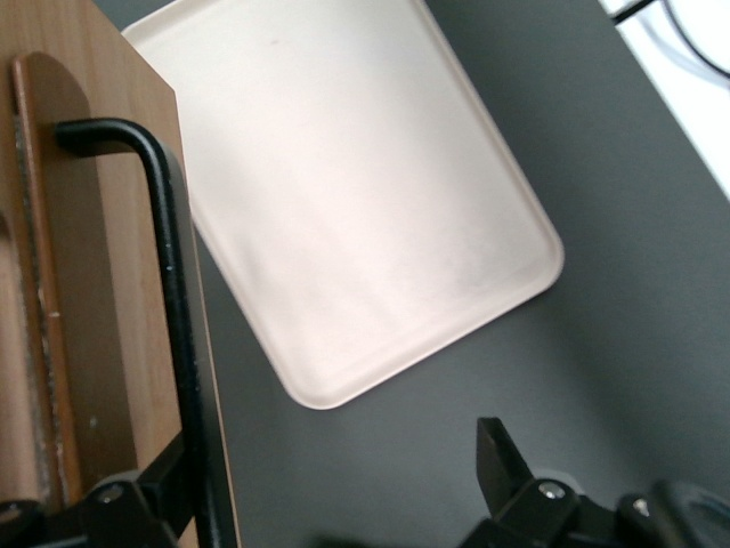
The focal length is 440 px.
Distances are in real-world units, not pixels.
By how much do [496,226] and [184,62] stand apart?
32.4 cm

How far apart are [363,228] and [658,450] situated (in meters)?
0.34

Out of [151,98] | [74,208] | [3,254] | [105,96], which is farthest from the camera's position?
[151,98]

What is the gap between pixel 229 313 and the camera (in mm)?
397

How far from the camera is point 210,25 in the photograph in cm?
40.3

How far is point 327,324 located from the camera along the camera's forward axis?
396 mm

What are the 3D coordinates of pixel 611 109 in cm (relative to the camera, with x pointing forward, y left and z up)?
(40.6, -22.6, 15.5)

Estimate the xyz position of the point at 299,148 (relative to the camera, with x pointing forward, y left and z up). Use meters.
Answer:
(0.401, 0.064, 0.115)

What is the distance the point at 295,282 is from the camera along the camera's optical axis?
397 mm

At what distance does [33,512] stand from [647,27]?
0.54 m

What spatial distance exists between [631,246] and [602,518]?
0.37m

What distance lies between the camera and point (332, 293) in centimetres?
39.7

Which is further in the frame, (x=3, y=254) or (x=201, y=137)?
(x=201, y=137)

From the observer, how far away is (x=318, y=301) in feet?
1.30

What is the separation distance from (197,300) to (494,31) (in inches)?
15.79

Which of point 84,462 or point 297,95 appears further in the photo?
point 297,95

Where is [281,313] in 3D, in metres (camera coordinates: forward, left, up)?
(0.396, 0.080, -0.035)

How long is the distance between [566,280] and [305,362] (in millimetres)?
249

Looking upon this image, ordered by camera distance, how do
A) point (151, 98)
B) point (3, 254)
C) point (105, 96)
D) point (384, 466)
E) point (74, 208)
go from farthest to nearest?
point (384, 466) → point (151, 98) → point (105, 96) → point (74, 208) → point (3, 254)

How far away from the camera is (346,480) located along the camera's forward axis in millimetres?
394

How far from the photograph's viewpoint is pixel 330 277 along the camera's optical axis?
0.40 m

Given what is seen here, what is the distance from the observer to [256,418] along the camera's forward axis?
39.5 centimetres
